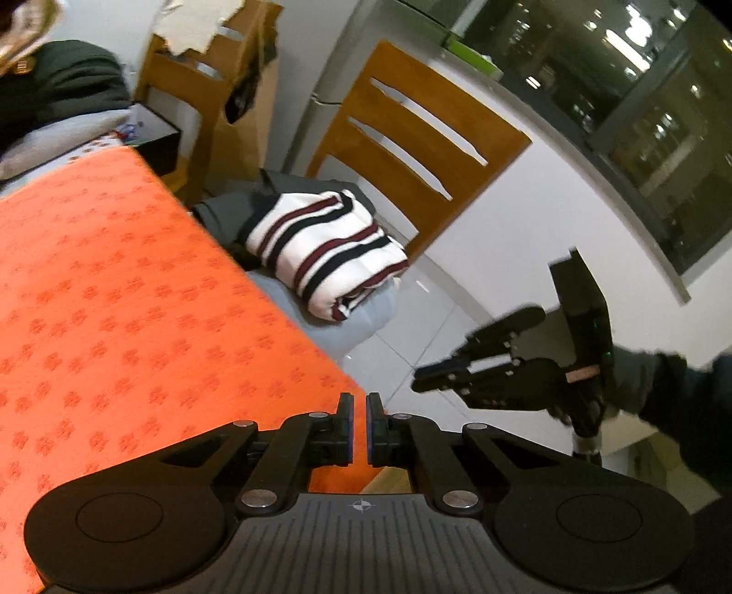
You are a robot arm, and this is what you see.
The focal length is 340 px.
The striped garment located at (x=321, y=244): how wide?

roughly 9 in

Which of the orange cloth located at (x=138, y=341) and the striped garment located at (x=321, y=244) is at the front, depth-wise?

That's the orange cloth.

